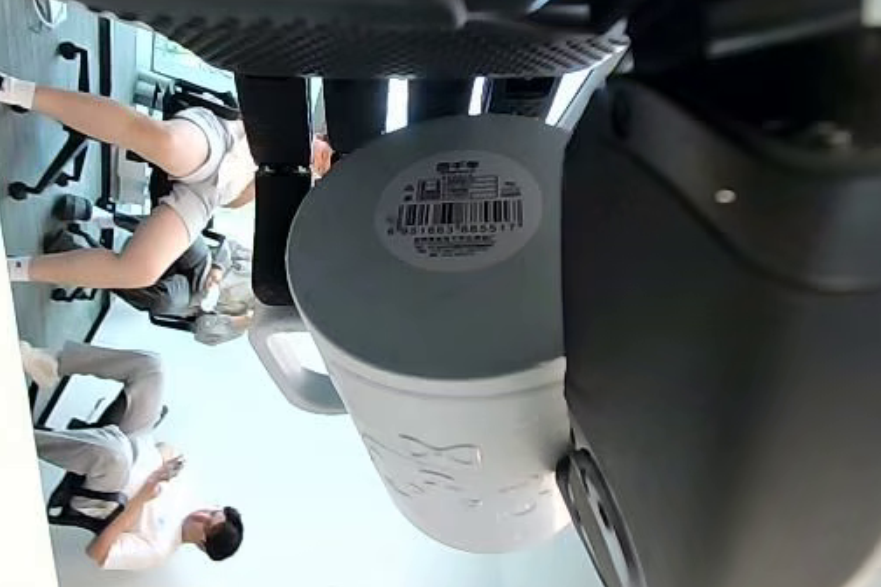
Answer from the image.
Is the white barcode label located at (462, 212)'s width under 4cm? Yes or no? Yes
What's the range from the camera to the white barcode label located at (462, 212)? Around 89mm
